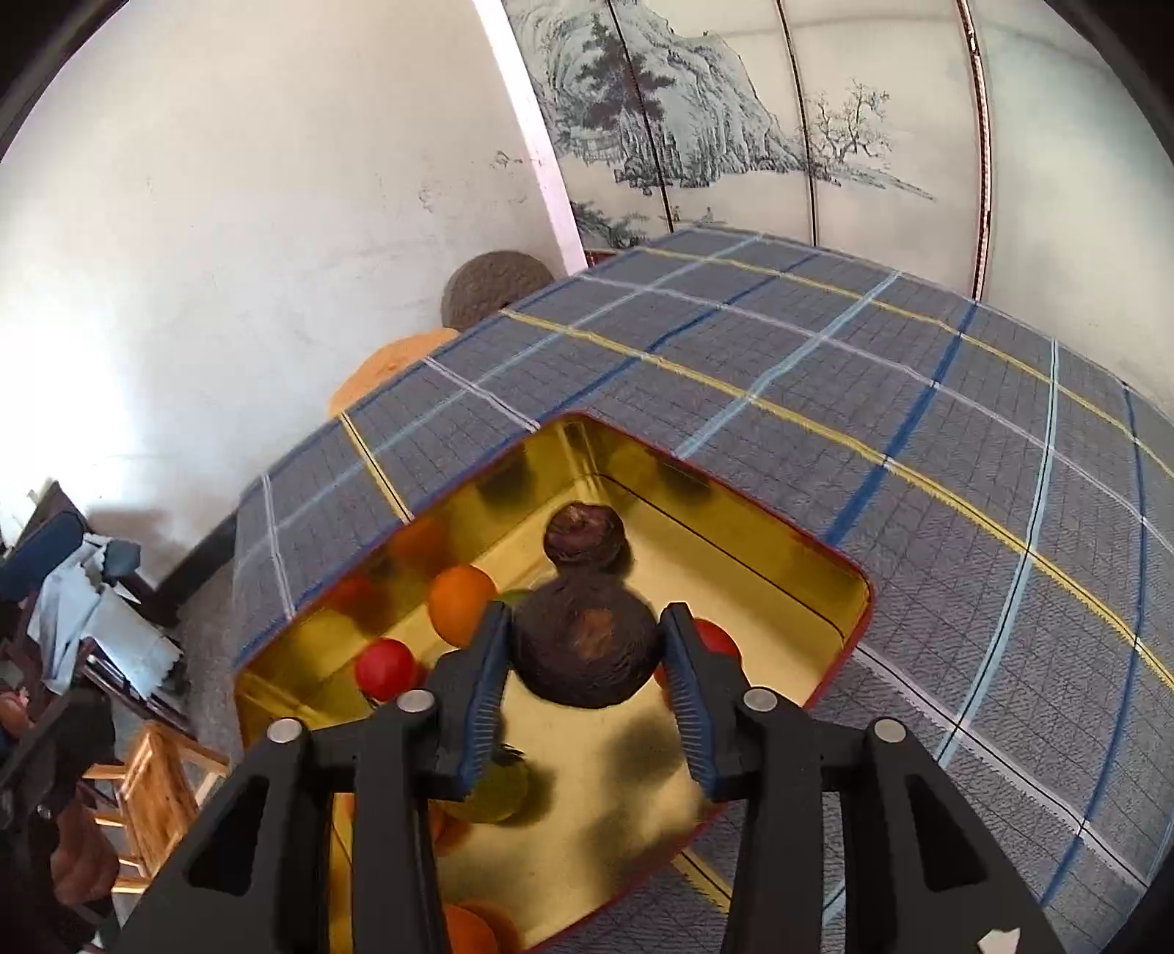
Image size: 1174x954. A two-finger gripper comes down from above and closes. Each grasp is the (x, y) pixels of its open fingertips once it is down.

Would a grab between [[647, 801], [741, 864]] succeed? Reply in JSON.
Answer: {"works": true}

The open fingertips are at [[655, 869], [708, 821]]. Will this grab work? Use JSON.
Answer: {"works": false, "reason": "too_narrow"}

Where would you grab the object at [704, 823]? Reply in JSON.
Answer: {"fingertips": [[657, 821], [710, 866]]}

